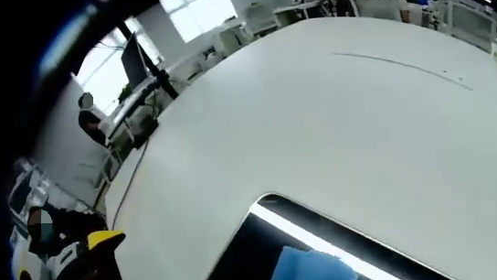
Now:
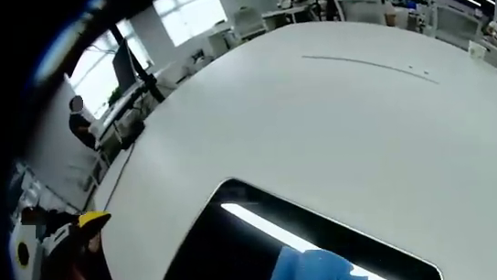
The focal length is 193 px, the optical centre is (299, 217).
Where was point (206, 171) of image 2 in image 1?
[231, 179]
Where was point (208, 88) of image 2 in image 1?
[223, 85]
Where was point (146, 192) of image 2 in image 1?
[160, 200]
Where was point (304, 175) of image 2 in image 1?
[349, 188]
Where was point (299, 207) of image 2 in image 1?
[348, 227]
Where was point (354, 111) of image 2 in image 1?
[392, 115]
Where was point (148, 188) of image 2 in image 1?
[161, 196]
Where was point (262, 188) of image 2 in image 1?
[302, 203]
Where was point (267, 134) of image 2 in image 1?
[299, 137]
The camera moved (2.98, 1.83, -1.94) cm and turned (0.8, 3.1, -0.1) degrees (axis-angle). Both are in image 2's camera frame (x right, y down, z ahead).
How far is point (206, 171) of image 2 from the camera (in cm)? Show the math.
In image 1: (231, 179)
Lens distortion: too large to triangulate
Depth by eye ≈ 21.9 cm
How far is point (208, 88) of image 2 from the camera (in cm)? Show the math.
In image 1: (223, 85)
Lens distortion: too large to triangulate
Depth by eye ≈ 35.8 cm
